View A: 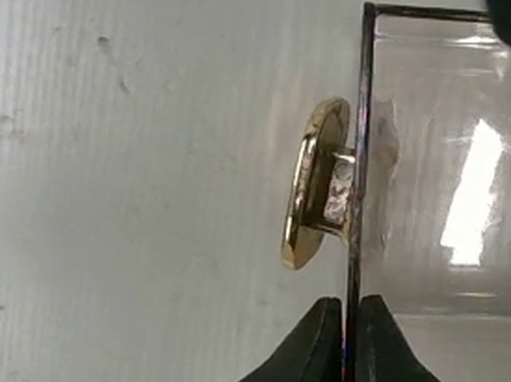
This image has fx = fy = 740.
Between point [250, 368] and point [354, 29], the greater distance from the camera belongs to point [354, 29].
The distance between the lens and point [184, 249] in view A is 20.9cm.
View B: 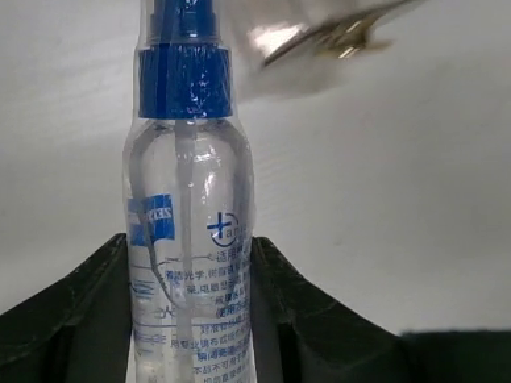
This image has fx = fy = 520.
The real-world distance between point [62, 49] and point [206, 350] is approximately 18.7cm.
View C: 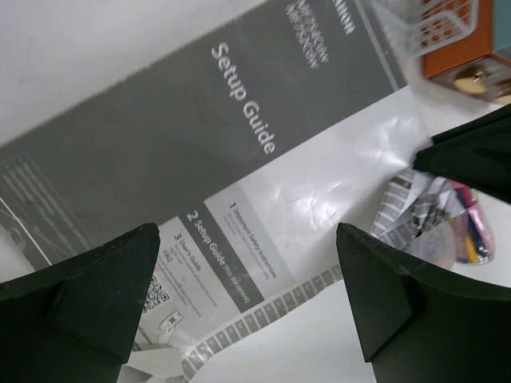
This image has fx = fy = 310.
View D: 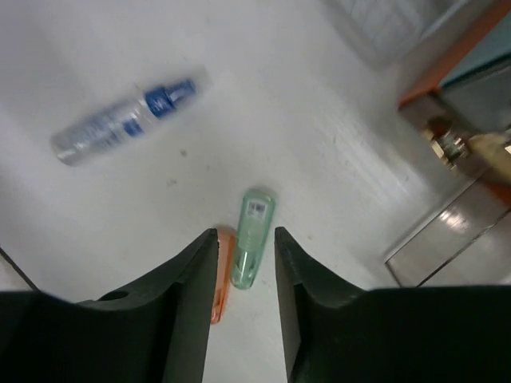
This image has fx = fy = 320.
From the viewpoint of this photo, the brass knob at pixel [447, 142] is 19.9cm away.
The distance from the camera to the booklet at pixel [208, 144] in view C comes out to 19.1cm.
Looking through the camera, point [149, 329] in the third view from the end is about 12.4cm away.
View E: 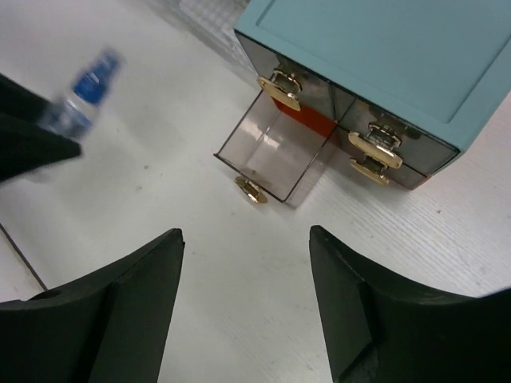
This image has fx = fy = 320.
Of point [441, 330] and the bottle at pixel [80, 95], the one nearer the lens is point [441, 330].
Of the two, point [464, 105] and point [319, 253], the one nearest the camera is point [319, 253].
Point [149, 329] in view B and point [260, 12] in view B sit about 21.0cm from each other.
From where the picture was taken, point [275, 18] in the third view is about 18.8cm away.
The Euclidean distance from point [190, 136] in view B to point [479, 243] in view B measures 26.9cm.
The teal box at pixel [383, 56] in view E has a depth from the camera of 18.2cm.
